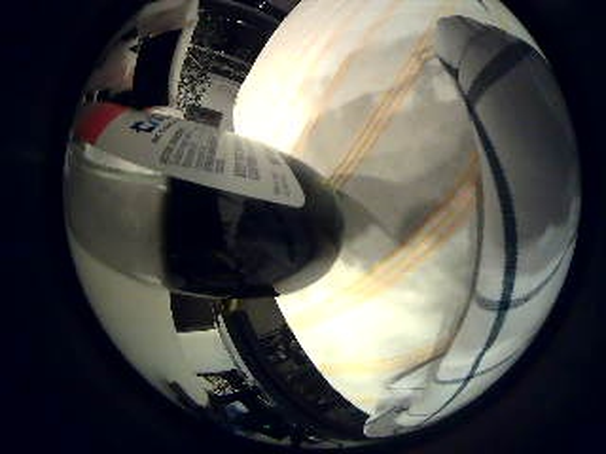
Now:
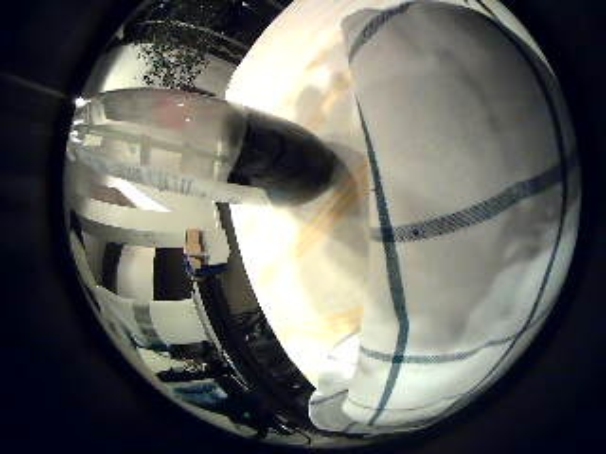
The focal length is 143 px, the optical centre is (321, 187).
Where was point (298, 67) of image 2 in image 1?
[319, 77]
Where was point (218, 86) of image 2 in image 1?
[224, 104]
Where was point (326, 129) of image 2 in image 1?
[382, 157]
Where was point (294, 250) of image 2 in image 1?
[348, 298]
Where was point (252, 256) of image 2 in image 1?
[288, 295]
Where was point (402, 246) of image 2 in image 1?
moved
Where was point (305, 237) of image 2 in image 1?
[364, 286]
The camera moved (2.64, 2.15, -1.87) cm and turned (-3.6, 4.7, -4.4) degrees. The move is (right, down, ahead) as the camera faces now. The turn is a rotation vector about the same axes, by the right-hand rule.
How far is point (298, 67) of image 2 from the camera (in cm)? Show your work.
Match in image 1: (319, 77)
Lens distortion: too large to triangulate
Depth by eye: about 14.4 cm
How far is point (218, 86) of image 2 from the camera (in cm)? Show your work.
Match in image 1: (224, 104)
Lens distortion: too large to triangulate
Depth by eye: about 154.0 cm
